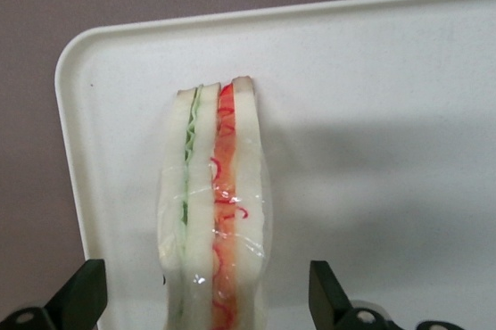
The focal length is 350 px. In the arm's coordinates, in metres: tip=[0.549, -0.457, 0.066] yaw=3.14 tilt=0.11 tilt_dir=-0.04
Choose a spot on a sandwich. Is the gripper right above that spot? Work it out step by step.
Sandwich: at (217, 220)
Spot straight below the gripper: (210, 265)
Offset right in the picture ≈ 0.005 m
Offset up in the picture ≈ 0.026 m
Picture right, in the arm's axes = (cos(yaw), sin(yaw)) = (cos(3.14), sin(3.14)) = (-1.000, 0.002)
Picture up, in the arm's axes = (-sin(yaw), cos(yaw)) = (-0.002, -1.000)
Move = offset right × picture right + offset up × picture up = 0.005 × (-1.000, 0.002) + 0.026 × (-0.002, -1.000) = (-0.005, -0.026) m
Target = tip + move = (0.549, -0.457) + (-0.005, -0.026) = (0.544, -0.483) m
Distance to move = √((-0.005)² + (-0.026)²) = 0.026 m
Lined up (within 0.02 m)? 0.026 ≥ 0.02, so no
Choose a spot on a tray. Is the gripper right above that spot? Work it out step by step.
Tray: at (394, 114)
Spot straight below the gripper: (210, 265)
Offset right in the picture ≈ 0.101 m
Offset up in the picture ≈ 0.067 m
Picture right, in the arm's axes = (cos(yaw), sin(yaw)) = (cos(3.14), sin(3.14)) = (-1.000, 0.002)
Picture up, in the arm's axes = (-sin(yaw), cos(yaw)) = (-0.002, -1.000)
Move = offset right × picture right + offset up × picture up = 0.101 × (-1.000, 0.002) + 0.067 × (-0.002, -1.000) = (-0.101, -0.067) m
Target = tip + move = (0.549, -0.457) + (-0.101, -0.067) = (0.448, -0.524) m
Distance to move = √((-0.101)² + (-0.067)²) = 0.121 m
Lined up (within 0.02 m)? 0.121 ≥ 0.02, so no
